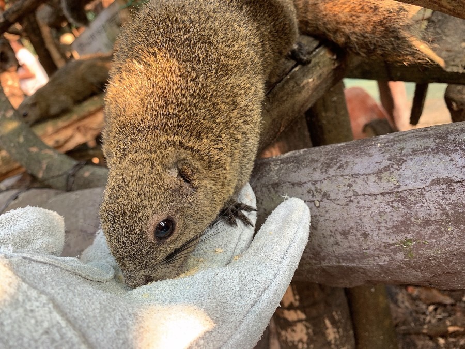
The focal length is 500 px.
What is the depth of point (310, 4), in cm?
54.8
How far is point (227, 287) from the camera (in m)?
0.37
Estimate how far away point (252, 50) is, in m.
0.49
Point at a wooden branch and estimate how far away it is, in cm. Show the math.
Pixel: (299, 92)
Opposite edges: (259, 151), (334, 54)
Size in pixels = √((334 - 259)² + (151 - 54)²) = 123 px
Real size ≈ 13.0 cm
Depth = focal length × real size / size in pixels = 500 × 13.0 / 123 = 52.8 cm
